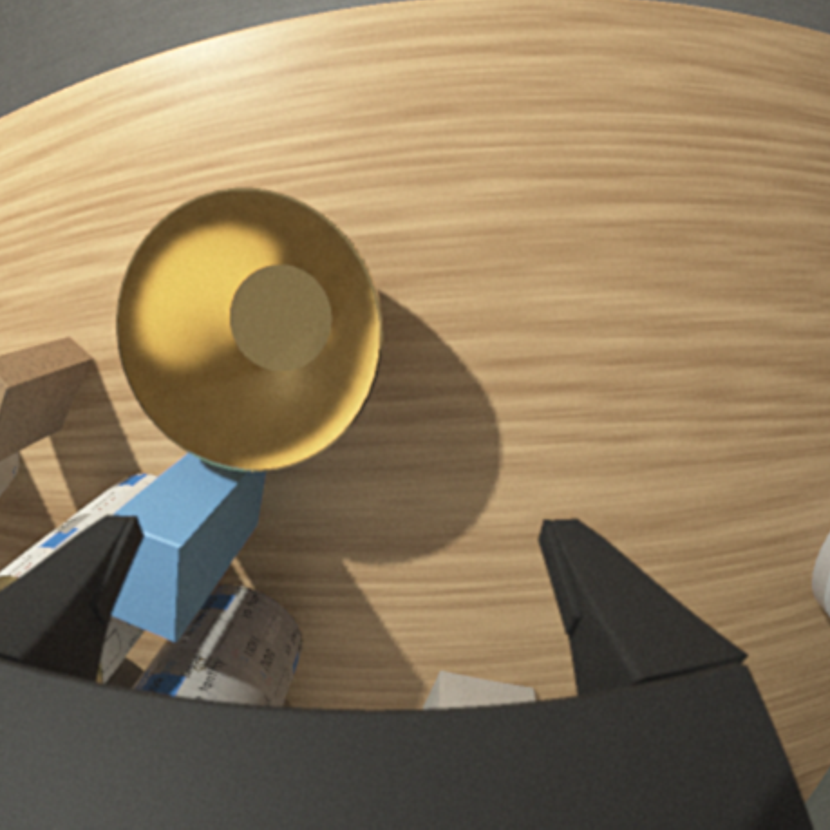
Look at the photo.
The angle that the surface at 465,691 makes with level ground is 90°.
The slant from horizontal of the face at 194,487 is 90°.
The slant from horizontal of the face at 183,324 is 54°.
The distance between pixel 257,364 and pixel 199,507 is 84 mm.
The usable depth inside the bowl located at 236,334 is 54 mm.
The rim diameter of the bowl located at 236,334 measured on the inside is 109 mm.
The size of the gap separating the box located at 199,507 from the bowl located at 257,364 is 10 mm.
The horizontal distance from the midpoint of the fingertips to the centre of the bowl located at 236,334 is 64 mm.
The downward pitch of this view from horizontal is 73°.
